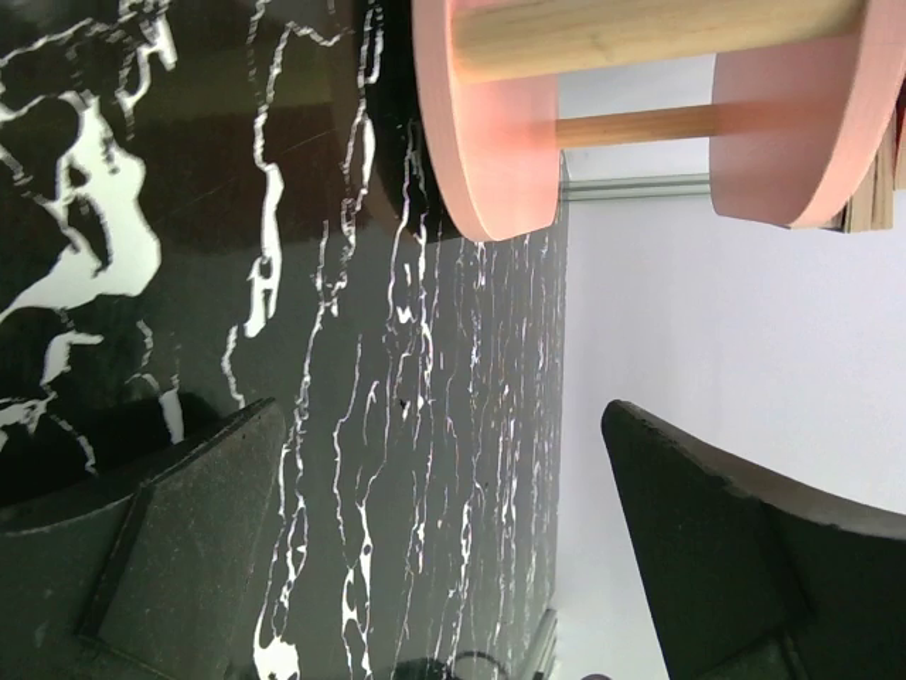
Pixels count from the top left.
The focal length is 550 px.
the wooden post @ [517, 38] L/R of the fingertips: Right
the wooden post @ [517, 38] along-axis offset from the fingertips: 162 millimeters
